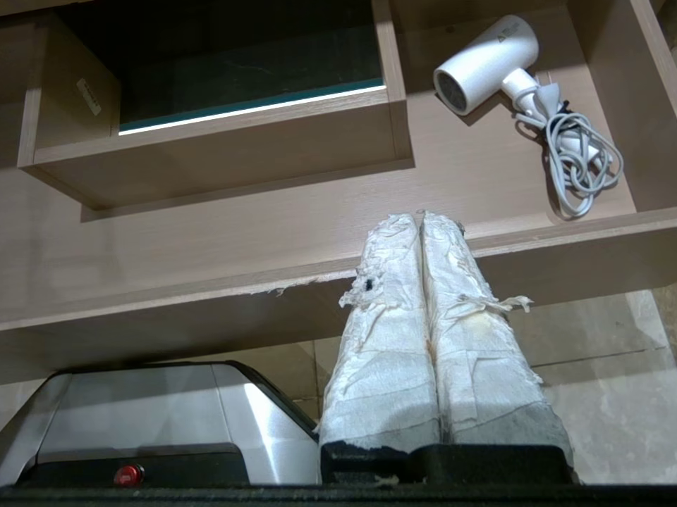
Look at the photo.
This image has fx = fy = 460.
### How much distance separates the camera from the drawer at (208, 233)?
roughly 0.548 m

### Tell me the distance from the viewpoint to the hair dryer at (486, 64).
roughly 0.503 m

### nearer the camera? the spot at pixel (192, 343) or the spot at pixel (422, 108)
the spot at pixel (192, 343)

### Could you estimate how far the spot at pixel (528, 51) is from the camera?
roughly 0.510 m

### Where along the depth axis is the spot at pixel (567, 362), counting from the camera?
roughly 0.643 m

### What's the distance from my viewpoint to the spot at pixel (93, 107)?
roughly 0.614 m

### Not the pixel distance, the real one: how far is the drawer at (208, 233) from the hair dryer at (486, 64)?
roughly 0.380 m

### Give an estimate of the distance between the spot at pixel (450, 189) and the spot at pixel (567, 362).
roughly 0.345 m

